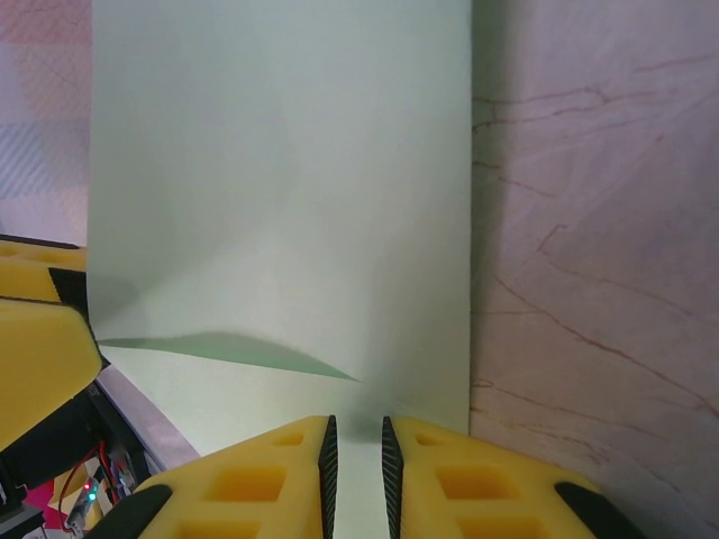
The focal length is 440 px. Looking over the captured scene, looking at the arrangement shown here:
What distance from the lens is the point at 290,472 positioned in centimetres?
6.7

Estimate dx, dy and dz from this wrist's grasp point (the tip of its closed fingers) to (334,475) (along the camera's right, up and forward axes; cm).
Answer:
(-0.6, -0.8, -0.1)

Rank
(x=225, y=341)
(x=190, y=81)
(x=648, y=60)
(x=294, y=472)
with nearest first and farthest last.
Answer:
(x=648, y=60), (x=294, y=472), (x=190, y=81), (x=225, y=341)

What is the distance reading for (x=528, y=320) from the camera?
0.06 meters

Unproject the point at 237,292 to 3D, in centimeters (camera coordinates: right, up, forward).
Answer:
(-3.1, -0.6, 11.8)

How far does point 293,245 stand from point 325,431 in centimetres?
3.8

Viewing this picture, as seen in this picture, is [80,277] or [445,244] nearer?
[445,244]

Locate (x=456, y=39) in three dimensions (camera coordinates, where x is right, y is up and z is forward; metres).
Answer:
(0.013, 0.030, 0.057)

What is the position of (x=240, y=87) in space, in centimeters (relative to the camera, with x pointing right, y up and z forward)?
(-2.4, 3.9, 9.2)

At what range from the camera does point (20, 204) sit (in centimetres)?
37.4

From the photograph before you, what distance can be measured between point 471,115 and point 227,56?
0.06m

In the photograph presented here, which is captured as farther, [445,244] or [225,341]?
[225,341]

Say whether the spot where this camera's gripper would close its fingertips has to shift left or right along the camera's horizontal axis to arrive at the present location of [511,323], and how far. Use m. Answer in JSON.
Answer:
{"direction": "right", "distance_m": 0.022}

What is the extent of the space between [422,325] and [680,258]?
0.127ft

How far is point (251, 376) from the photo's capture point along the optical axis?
0.13 metres

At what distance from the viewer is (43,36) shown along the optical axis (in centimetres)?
18.0

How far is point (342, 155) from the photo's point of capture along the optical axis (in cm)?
7.7

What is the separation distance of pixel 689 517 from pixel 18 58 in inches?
11.89

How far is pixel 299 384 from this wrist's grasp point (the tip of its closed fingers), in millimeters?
25

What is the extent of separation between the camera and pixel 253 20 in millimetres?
83

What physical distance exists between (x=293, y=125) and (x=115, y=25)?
3.26 inches

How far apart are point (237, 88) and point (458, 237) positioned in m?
0.06

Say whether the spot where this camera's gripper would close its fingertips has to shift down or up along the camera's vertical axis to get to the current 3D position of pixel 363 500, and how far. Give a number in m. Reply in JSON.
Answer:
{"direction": "down", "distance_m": 0.022}

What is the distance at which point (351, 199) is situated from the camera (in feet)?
0.26

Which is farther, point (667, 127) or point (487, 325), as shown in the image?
point (487, 325)

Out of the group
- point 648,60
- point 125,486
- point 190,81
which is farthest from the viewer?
point 125,486

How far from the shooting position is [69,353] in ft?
0.27
